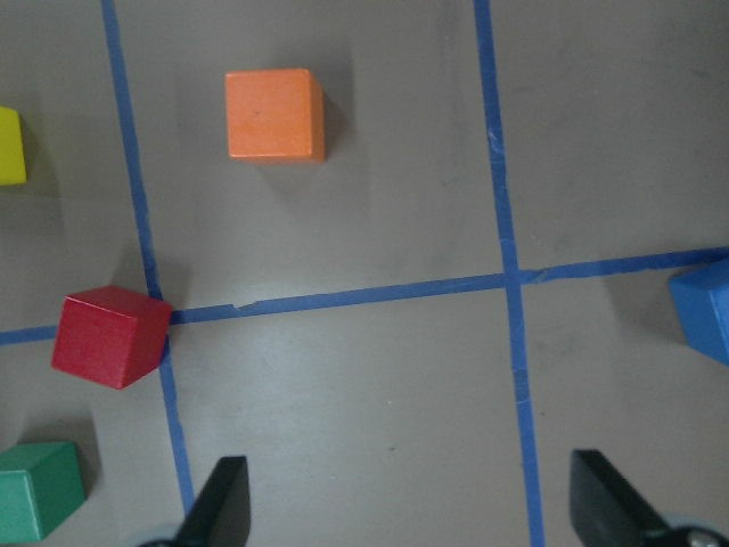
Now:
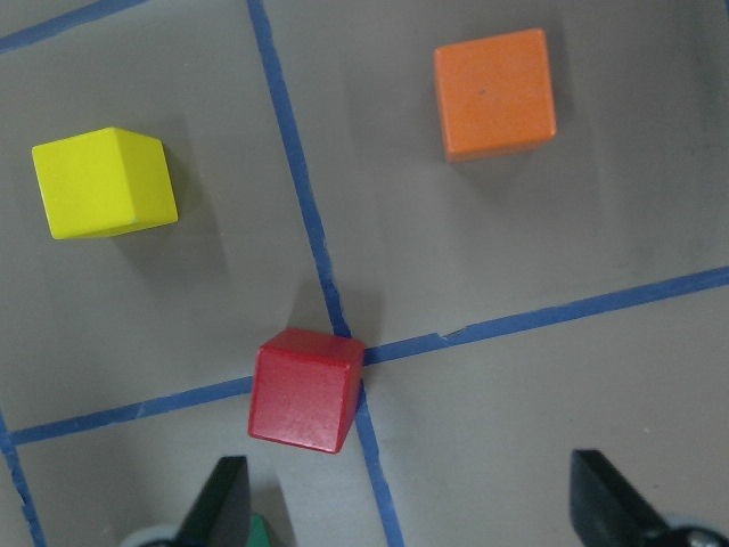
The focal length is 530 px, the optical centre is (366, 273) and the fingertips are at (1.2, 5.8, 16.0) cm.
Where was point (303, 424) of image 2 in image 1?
[97, 364]
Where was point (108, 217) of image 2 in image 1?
out of view
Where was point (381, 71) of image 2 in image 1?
[205, 80]
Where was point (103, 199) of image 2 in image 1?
out of view
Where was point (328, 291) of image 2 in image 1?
[147, 258]
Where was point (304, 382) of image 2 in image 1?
[100, 328]
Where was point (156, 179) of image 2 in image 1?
[10, 145]
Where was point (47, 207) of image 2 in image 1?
out of view
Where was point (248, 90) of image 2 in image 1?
[96, 80]
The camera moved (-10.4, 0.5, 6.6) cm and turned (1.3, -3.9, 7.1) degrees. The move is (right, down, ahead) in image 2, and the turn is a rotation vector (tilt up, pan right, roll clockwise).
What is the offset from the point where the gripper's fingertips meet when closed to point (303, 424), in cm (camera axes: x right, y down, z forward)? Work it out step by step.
Same point in image 1: (97, 364)
Lens distortion: small
Corrected for the turn = (97, 364) rotated by (-1.3, 3.9, -7.1) degrees = (153, 403)
Shift in x = 153 - 303 = -150 px
Pixels from centre = 153 - 366 = -213 px
Depth = (focal length × move right - pixels from centre × move ahead) / shift = (530 × (-10.4) - (-213) × 6.6) / (-150) = (-5512 - (-1405.8)) / (-150) = -4106.2 / (-150) = 27.4 cm
Right of the camera = (x - centre x) × depth / focal length = (303 - 366) × 27.4 / 530 = -3.3 cm
Down from the camera = (y - centre y) × depth / focal length = (424 - 273) × 27.4 / 530 = 7.8 cm
From the fingertips = (right, down, depth) - fingertips = (-3.3, 7.8, 27.4) - (1.2, 5.8, 16.0) = (-4.5, 2.0, 11.4) cm
Between the fingers? no
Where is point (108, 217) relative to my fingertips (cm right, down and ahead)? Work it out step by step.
Same point in image 1: out of view, so can't triangulate
Depth ≈ 26.9 cm
Right of the camera = (x - centre x) × depth / focal length = (108 - 366) × 26.9 / 530 = -13.1 cm
Down from the camera = (y - centre y) × depth / focal length = (217 - 273) × 26.9 / 530 = -2.8 cm
From the fingertips = (right, down, depth) - fingertips = (-13.1, -2.8, 26.9) - (1.2, 5.8, 16.0) = (-14.3, -8.6, 10.9) cm
Between the fingers? no
